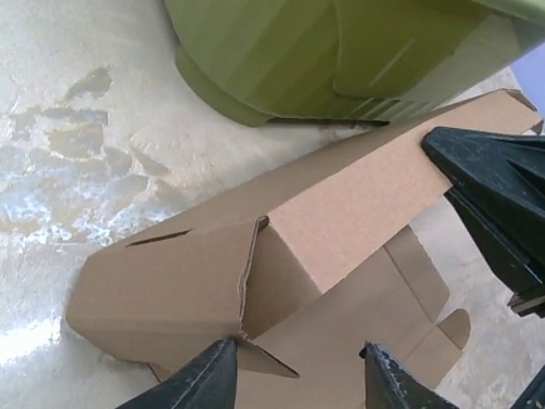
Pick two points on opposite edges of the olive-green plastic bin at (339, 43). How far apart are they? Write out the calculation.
Real size ≈ 22.8 cm
Opposite edges: (181, 46), (535, 46)
Apparent size = 535 - 181 = 354 px
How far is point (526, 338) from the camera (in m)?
0.46
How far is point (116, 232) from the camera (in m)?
0.26
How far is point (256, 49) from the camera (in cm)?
26.2
